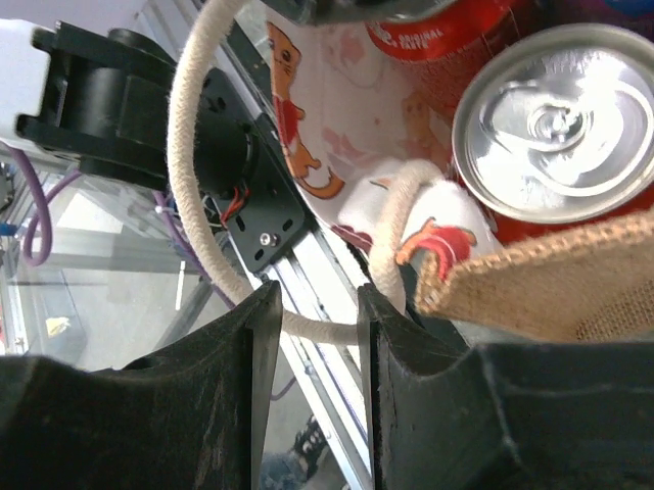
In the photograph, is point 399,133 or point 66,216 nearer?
point 399,133

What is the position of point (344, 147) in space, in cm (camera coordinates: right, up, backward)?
(0.4, 4.1, -17.2)

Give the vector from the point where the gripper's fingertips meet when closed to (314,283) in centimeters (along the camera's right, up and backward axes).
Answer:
(-1.2, -1.3, -14.1)

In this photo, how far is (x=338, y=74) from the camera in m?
0.17

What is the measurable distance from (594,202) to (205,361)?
0.10m

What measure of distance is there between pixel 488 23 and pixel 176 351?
0.12m

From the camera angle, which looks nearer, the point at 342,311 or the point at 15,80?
the point at 15,80

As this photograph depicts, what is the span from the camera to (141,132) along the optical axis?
0.23m

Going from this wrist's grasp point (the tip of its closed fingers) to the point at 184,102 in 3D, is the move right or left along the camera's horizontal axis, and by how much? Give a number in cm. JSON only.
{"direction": "left", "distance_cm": 4.8}

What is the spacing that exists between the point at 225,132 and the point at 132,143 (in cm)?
8.7

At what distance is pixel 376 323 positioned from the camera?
10.7 cm

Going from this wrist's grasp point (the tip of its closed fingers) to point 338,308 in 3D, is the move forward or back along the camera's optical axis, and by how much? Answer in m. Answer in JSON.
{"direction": "forward", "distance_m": 0.126}

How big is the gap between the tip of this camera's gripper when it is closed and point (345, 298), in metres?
0.13

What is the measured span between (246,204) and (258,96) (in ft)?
0.34

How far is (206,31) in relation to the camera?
5.17 inches

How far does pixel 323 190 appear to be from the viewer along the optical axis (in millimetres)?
148

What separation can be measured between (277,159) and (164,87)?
0.339 ft

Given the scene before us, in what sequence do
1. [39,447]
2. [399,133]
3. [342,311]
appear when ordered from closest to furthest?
1. [39,447]
2. [399,133]
3. [342,311]

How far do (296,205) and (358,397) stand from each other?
14.0 centimetres

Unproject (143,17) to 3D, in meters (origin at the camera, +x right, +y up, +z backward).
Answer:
(-0.233, 0.273, -0.484)

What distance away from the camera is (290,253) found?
1.009 ft

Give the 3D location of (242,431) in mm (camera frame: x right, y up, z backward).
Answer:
(-20, -40, -85)

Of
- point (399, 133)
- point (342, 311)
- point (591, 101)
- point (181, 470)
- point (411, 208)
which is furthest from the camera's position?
point (342, 311)

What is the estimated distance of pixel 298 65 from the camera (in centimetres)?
15.7

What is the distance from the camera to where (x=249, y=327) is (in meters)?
0.10

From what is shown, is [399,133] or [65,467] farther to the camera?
[399,133]

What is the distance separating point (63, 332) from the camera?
0.56 meters
